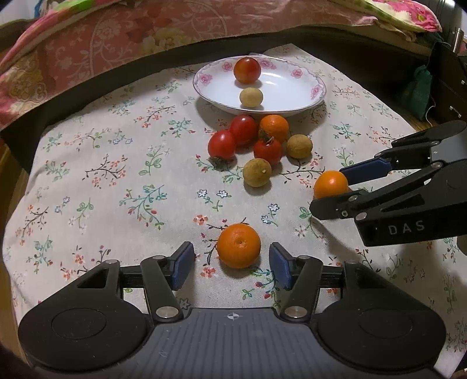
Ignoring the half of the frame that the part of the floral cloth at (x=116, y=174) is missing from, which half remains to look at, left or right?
Left

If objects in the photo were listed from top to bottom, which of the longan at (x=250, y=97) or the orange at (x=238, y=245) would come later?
The orange

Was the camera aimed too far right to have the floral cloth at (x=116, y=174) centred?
Yes

